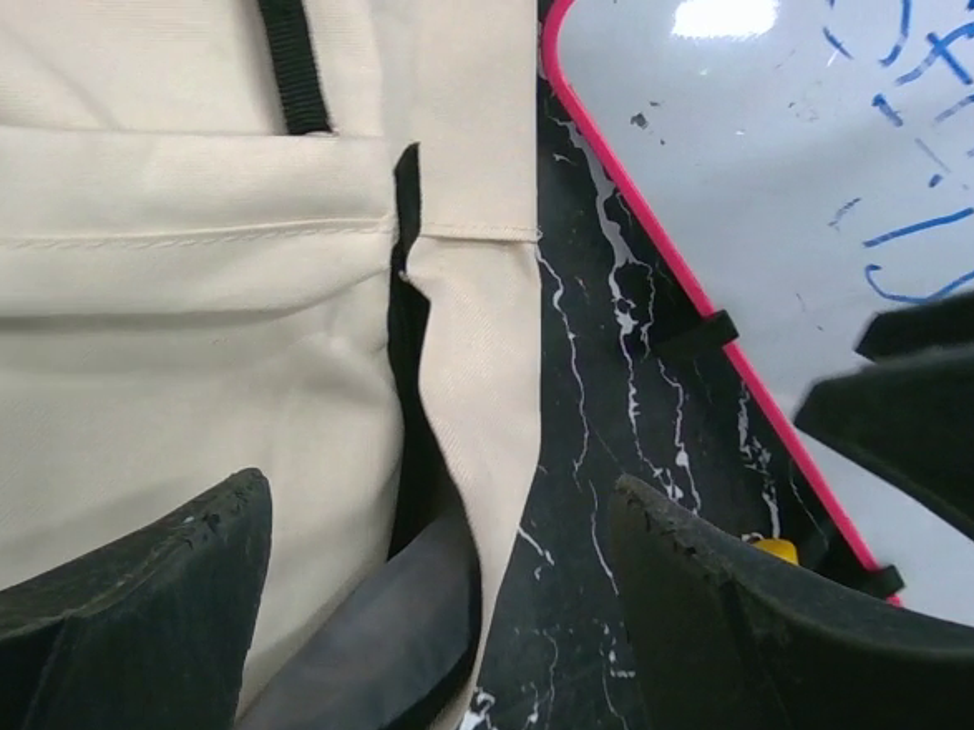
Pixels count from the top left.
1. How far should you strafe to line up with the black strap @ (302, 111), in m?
left by 0.029 m
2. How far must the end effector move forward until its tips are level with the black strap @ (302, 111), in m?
0.064 m
